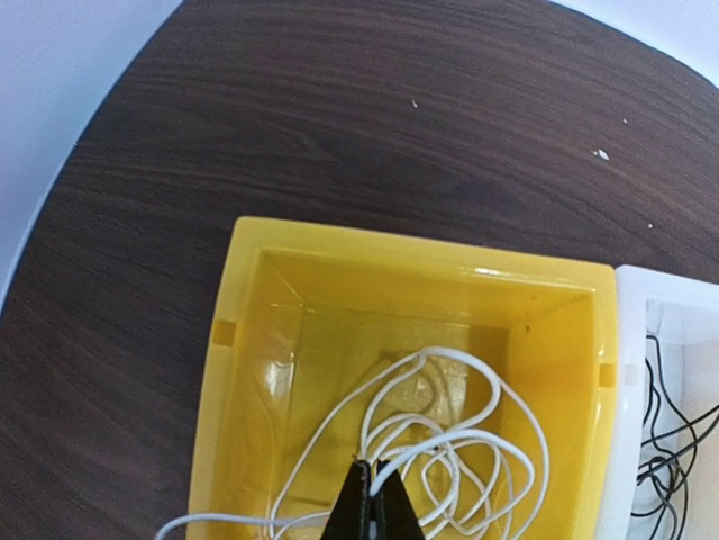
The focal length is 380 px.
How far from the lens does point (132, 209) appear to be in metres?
0.197

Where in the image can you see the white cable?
(449, 444)

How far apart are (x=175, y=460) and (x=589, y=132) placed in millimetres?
316

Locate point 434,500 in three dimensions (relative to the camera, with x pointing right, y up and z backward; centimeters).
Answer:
(3.0, -9.9, -15.1)

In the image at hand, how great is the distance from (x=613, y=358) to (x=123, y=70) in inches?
14.51

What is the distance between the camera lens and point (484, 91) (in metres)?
0.219

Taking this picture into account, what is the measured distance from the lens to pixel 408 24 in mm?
238

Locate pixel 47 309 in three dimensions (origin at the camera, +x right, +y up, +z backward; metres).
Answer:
(-0.205, -0.018, -0.181)

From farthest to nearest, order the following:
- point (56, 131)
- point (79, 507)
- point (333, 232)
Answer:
point (56, 131)
point (79, 507)
point (333, 232)

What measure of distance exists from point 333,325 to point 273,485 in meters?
0.082

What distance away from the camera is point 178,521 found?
144 millimetres

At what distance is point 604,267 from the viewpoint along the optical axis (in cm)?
10.4

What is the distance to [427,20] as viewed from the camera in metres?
0.239

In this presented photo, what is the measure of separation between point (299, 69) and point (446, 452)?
24.3 cm

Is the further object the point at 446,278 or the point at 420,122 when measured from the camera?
the point at 420,122

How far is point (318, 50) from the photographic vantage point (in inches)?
9.02

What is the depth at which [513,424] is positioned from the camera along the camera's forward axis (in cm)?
15.2

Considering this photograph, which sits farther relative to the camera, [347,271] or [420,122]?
[420,122]
